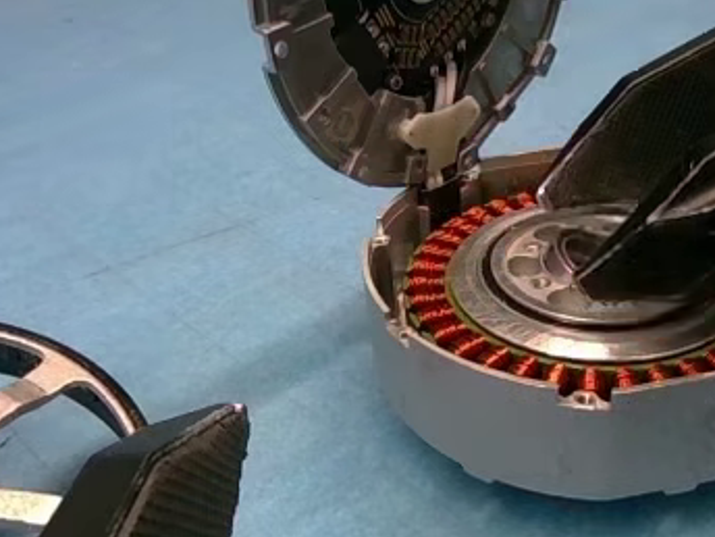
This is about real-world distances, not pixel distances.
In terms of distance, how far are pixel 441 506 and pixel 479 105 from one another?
89mm

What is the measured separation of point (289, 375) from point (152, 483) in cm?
12.6

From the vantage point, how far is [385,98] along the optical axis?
17.1 cm

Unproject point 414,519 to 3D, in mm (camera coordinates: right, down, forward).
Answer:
(12, 51, 164)

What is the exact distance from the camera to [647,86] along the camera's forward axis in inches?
6.80

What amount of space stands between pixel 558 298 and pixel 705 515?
0.053 m

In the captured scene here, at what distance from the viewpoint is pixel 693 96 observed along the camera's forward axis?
0.568 feet

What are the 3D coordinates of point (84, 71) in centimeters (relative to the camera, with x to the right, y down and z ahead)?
(-12.7, -9.1, 40.0)

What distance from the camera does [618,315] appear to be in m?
0.152

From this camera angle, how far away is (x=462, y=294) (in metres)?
0.168

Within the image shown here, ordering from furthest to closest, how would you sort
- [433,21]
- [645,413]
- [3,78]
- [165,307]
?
[3,78], [165,307], [433,21], [645,413]

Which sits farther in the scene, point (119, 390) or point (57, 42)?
point (57, 42)

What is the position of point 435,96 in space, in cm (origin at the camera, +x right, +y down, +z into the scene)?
(1.7, -3.7, 17.9)

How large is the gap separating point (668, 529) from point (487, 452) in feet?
0.130

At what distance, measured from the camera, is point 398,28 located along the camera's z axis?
168mm

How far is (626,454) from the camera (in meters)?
0.143

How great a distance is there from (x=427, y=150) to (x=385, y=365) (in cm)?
4.8

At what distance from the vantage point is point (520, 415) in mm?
146

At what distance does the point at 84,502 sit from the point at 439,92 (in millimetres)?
126

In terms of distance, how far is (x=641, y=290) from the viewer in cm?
14.7

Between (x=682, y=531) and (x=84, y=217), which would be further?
(x=84, y=217)

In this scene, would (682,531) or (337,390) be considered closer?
(682,531)

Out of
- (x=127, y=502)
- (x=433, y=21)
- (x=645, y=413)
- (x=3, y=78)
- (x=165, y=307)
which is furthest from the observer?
(x=3, y=78)
